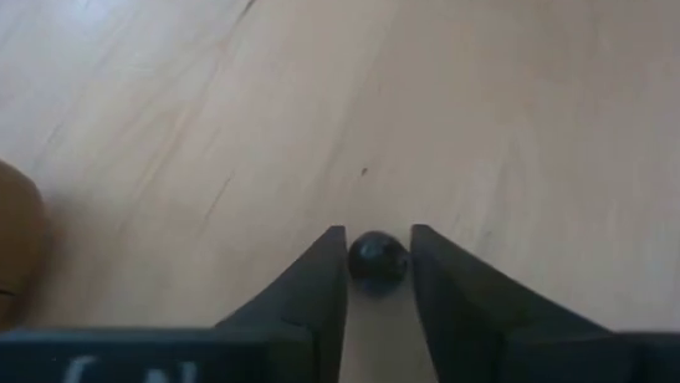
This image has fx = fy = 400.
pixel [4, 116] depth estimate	133 mm
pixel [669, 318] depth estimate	96 mm
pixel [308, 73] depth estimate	127 mm
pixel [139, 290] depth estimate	111 mm
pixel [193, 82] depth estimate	130 mm
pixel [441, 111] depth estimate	118 mm
